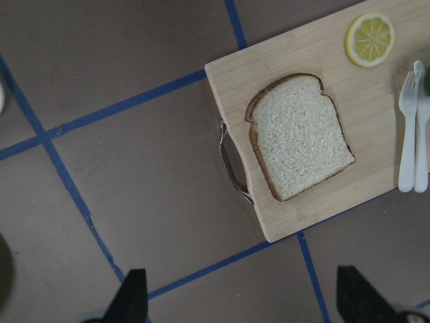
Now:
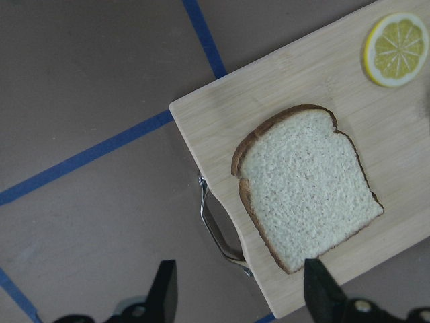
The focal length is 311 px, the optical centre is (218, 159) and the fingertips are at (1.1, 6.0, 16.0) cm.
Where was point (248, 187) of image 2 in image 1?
[256, 129]
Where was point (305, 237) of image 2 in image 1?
[295, 174]
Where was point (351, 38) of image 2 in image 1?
[337, 28]
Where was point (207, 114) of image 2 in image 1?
[231, 73]
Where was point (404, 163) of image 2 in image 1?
[373, 127]
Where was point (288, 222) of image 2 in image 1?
[283, 160]
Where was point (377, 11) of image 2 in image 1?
[357, 10]
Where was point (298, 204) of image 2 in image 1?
[292, 147]
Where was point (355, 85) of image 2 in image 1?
[339, 63]
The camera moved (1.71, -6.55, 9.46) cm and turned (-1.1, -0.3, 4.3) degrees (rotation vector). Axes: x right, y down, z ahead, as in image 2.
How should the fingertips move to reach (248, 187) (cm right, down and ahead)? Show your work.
Match in image 1: (256, 129)
Lens distortion: small
Without the rotation = (256, 129) rotated by (1.1, 0.3, -4.3) degrees = (255, 120)
Parallax in y = 120 - 187 = -67 px
Pixels from centre = 120 - 159 = -39 px
Depth = (focal length * move down - pixels from centre * move ahead) / parallax = (311 * (-6.55) - (-39) * 9.46) / (-67) = (-2037.05 - (-368.94)) / (-67) = -1668.11 / (-67) = 24.9 cm
Right of the camera = (x - centre x) * depth / focal length = (248 - 218) * 24.9 / 311 = 2.4 cm
Down from the camera = (y - centre y) * depth / focal length = (187 - 159) * 24.9 / 311 = 2.2 cm
Offset = (right, down, depth) - fingertips = (2.4, 2.2, 24.9) - (1.1, 6.0, 16.0) = (1.3, -3.8, 8.9) cm
Would closing now pinch that exact spot? no
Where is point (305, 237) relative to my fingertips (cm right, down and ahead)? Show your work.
Match in image 1: (295, 174)
Lens distortion: small
Without the rotation = (295, 174) rotated by (1.1, 0.3, -4.3) degrees = (297, 162)
Parallax in y = 162 - 237 = -75 px
Pixels from centre = 162 - 159 = 3 px
Depth = (focal length * move down - pixels from centre * move ahead) / parallax = (311 * (-6.55) - 3 * 9.46) / (-75) = (-2037.05 - 28.38) / (-75) = -2065.43 / (-75) = 27.5 cm
Right of the camera = (x - centre x) * depth / focal length = (305 - 218) * 27.5 / 311 = 7.7 cm
Down from the camera = (y - centre y) * depth / focal length = (237 - 159) * 27.5 / 311 = 6.9 cm
Offset = (right, down, depth) - fingertips = (7.7, 6.9, 27.5) - (1.1, 6.0, 16.0) = (6.6, 0.9, 11.5) cm
Would closing now pinch that exact spot? no
